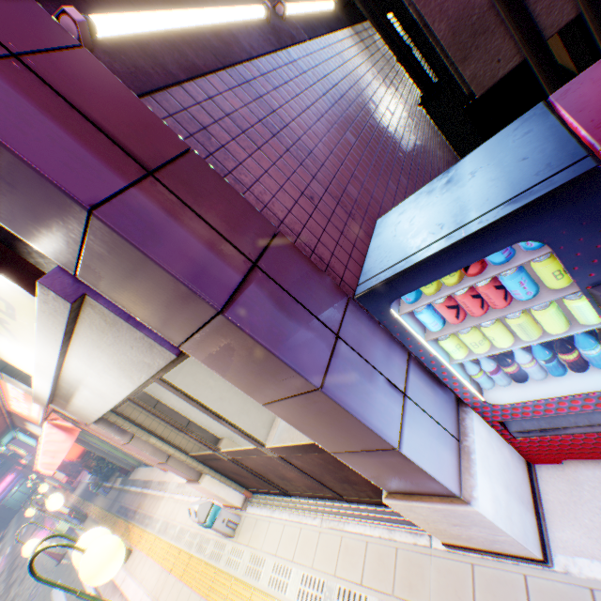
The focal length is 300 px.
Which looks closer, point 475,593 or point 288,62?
point 475,593

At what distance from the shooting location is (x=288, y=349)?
139 centimetres

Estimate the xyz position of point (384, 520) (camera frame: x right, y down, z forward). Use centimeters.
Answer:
(81, 212, 290)

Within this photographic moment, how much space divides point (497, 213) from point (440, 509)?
70.6 inches

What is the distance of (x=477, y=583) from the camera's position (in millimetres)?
2137

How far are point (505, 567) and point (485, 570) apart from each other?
5.5 inches

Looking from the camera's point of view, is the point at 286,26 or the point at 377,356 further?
the point at 286,26

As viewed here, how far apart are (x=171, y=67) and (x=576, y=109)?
210 centimetres

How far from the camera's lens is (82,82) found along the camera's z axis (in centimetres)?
126

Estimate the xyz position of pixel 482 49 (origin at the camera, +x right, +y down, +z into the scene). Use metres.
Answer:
(2.40, -3.32, 3.97)

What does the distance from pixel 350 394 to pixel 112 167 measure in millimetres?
1458

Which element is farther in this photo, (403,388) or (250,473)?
(250,473)

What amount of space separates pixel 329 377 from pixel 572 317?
4.43 feet

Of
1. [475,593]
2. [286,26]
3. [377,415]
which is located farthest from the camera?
[286,26]

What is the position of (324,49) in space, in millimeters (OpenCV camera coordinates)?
(301, -3156, 3775)

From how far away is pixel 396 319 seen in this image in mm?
1741

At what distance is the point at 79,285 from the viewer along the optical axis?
145 cm

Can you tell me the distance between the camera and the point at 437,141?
5859mm

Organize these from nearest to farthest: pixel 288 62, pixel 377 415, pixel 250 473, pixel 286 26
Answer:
1. pixel 377 415
2. pixel 288 62
3. pixel 286 26
4. pixel 250 473

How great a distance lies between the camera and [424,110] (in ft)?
18.9

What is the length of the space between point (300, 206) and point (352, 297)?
73 centimetres

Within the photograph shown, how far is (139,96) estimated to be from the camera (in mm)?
1558

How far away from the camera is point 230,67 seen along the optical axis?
7.32ft
